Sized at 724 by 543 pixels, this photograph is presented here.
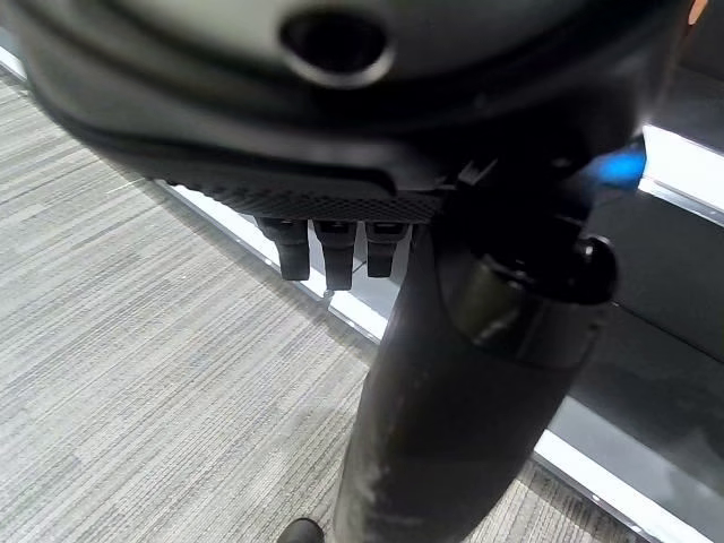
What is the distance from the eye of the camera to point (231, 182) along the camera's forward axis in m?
0.062

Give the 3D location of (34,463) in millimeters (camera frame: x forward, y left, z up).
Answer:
(513, 518, -267)

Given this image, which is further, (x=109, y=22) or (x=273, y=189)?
(x=273, y=189)

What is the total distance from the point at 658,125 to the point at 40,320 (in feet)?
3.164

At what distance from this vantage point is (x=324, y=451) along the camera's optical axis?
1.818ft

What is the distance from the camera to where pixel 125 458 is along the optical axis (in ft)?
1.732

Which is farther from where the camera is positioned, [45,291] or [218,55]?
[45,291]

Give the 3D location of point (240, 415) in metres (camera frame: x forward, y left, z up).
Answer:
(0.575, 0.228, -0.215)

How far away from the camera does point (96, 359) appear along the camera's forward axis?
612 millimetres

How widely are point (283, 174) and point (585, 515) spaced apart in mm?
670

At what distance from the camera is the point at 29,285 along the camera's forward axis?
686 mm

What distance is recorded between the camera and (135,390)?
0.586m

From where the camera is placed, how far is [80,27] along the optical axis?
0.040 metres

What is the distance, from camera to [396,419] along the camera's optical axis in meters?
0.067

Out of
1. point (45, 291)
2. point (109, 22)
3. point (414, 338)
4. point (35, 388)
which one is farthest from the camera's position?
point (45, 291)

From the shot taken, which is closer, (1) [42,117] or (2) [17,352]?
(2) [17,352]

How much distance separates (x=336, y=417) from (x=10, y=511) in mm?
477

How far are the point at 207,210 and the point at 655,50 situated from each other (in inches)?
29.23

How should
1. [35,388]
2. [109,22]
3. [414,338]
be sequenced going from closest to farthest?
1. [109,22]
2. [414,338]
3. [35,388]

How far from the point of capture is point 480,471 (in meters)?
0.066

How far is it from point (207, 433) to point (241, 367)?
0.381 ft

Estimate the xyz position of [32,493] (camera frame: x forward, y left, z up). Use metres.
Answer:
(0.491, 0.501, -0.301)

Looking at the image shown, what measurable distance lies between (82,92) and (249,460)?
0.596m
